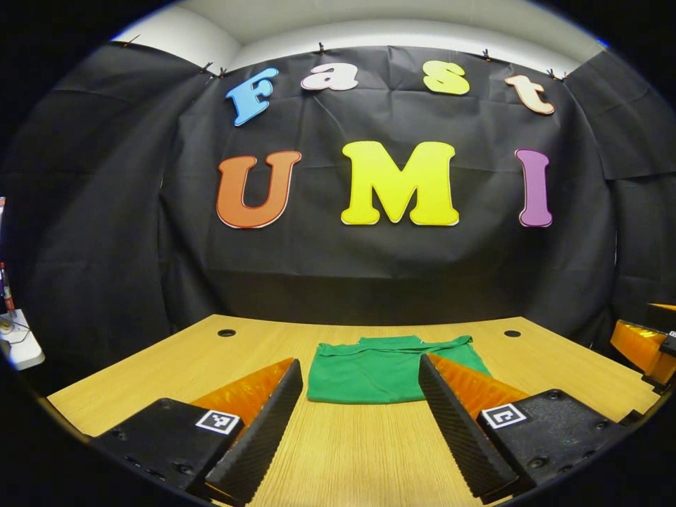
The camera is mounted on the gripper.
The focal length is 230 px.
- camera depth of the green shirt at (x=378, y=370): 0.381 m.
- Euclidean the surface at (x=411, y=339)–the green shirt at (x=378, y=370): 0.173 m.
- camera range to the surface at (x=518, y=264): 0.555 m.
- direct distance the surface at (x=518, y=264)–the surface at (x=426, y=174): 0.445 m.
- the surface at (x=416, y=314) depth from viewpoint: 0.615 m.
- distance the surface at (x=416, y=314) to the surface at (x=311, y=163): 0.607 m.
